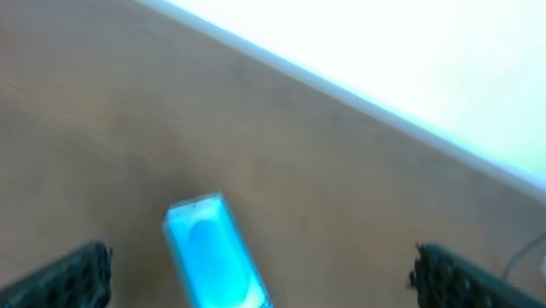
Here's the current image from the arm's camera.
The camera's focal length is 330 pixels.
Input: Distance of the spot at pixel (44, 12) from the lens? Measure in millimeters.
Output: 449 millimeters
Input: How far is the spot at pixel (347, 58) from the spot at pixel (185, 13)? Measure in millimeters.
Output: 314 millimeters
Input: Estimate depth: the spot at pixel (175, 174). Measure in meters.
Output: 0.386 meters
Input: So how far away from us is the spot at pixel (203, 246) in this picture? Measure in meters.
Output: 0.339 meters
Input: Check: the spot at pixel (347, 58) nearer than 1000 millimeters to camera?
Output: Yes
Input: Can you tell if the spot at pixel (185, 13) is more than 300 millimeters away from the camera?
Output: Yes
